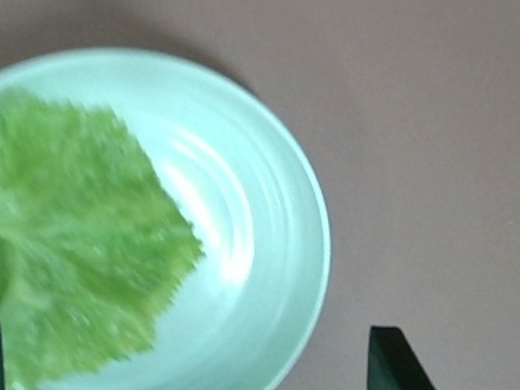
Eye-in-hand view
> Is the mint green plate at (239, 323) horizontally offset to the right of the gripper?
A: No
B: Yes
B
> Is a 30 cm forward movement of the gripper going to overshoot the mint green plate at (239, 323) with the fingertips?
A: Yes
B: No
A
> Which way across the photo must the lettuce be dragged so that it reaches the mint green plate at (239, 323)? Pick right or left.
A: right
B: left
A
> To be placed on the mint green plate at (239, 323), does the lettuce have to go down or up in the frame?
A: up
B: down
B
